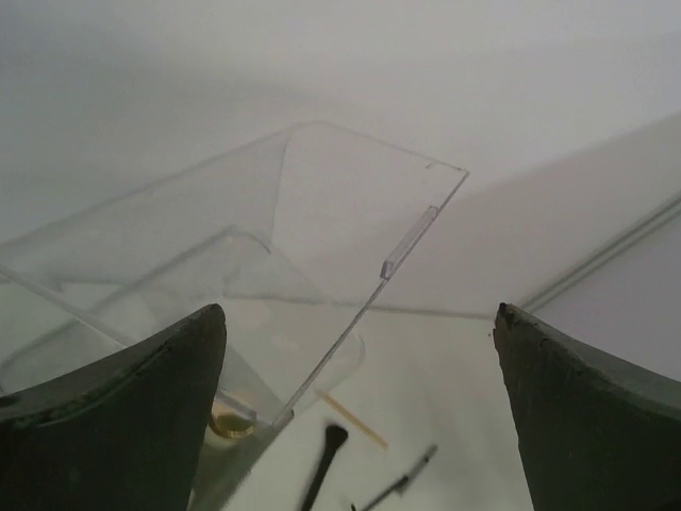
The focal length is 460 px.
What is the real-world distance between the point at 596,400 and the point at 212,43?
449 mm

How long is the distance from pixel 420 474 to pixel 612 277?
23.99 inches

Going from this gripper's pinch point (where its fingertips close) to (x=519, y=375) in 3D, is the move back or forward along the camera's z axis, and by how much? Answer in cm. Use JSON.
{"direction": "back", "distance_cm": 2.8}

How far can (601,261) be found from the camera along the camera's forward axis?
0.998m

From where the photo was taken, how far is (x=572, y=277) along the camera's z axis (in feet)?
3.428

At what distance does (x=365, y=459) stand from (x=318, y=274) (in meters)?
0.314

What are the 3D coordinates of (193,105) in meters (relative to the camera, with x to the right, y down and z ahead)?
(-0.152, -0.155, 0.481)

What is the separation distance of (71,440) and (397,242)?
2.365ft

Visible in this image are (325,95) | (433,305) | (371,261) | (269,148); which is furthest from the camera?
(433,305)

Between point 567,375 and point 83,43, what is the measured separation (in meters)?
0.466

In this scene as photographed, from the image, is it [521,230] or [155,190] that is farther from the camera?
[521,230]

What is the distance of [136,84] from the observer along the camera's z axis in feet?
1.474

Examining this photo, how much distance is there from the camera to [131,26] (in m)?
0.404

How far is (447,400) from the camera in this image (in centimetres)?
91.0

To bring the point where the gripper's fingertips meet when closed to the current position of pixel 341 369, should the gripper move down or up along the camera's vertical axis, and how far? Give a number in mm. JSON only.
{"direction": "down", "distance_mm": 185}

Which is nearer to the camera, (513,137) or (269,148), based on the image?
(269,148)

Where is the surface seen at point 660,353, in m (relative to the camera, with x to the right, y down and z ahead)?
(0.650, 0.200, 0.888)

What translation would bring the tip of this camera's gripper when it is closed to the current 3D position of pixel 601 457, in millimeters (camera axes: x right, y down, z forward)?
(41, 18, -70)

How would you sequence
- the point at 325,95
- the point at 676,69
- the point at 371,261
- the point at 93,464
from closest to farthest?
the point at 93,464 < the point at 325,95 < the point at 676,69 < the point at 371,261

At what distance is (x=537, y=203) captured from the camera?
78.5 cm

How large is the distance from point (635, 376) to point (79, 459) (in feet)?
0.322

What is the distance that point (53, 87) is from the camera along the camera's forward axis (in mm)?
435

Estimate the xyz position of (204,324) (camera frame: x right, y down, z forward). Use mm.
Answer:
(-38, 19, 131)

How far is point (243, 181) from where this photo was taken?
1.915ft

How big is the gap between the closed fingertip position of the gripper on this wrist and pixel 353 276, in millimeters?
686

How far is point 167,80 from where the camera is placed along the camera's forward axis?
1.482 ft

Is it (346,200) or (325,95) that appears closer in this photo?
(325,95)
